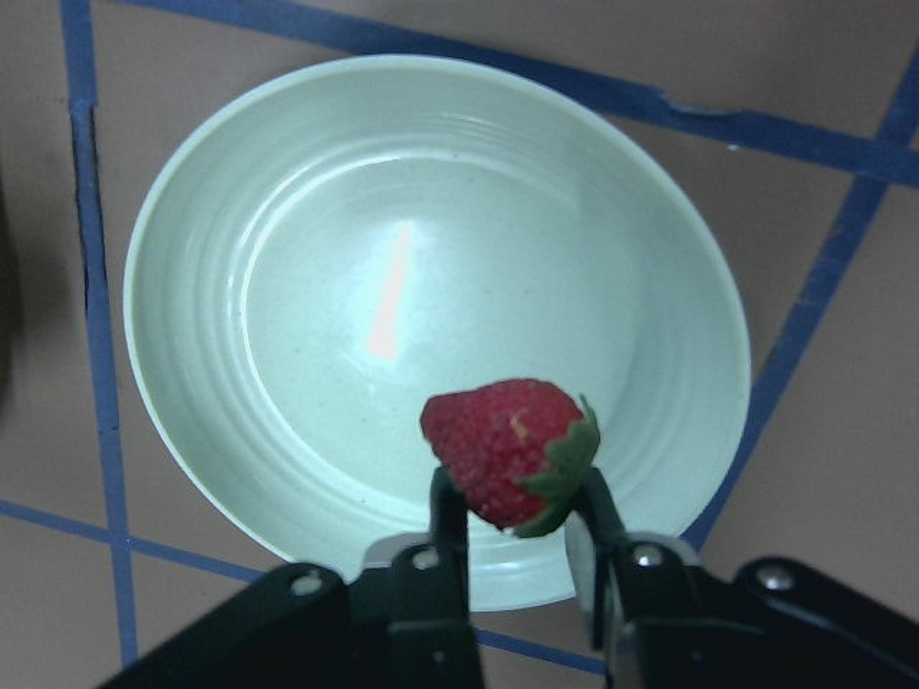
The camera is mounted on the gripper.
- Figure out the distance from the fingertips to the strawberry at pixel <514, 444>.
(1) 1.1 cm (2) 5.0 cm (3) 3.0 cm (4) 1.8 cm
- (3)
